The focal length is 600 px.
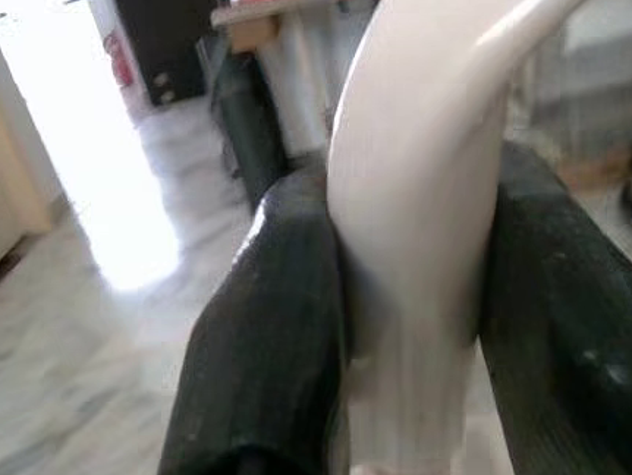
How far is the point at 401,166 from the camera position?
6.3cm

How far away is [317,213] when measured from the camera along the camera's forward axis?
0.073m

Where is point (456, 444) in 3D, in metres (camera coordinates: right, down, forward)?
(0.026, 0.037, 0.109)

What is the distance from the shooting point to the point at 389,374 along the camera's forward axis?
8.7 centimetres

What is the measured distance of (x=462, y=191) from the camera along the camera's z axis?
2.55 inches

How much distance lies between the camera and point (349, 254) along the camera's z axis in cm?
7.3

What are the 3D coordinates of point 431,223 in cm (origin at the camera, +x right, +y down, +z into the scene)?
(1.3, -0.2, 6.7)

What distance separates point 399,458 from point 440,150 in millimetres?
63

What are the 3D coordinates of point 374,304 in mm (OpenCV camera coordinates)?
(8, 8, 77)

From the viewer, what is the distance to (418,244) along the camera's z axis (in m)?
0.069

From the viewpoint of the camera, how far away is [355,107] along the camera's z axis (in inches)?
2.59

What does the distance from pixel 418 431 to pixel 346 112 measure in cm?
5.6

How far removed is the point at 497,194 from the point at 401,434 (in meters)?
0.047

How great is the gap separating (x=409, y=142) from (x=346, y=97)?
11 mm

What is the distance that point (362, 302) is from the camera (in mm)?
77

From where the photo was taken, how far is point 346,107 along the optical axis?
68 mm
